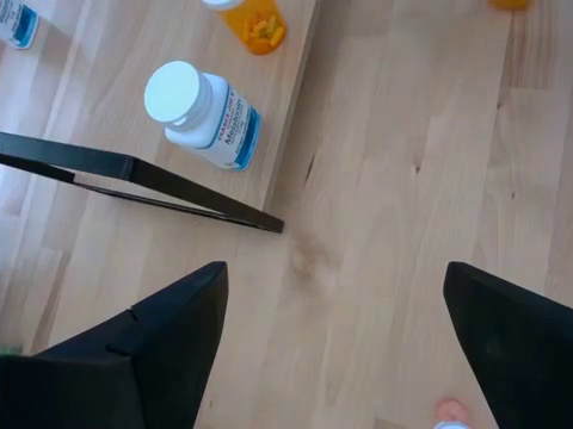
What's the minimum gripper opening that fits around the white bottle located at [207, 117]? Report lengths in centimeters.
5.2 cm
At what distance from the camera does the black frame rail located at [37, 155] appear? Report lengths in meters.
0.180 m
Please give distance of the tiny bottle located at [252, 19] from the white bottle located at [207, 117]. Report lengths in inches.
3.6 in
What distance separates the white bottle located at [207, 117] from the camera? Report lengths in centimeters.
24.1 cm
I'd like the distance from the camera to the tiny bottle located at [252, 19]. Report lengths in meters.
0.277 m
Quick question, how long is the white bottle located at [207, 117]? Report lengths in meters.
0.085 m
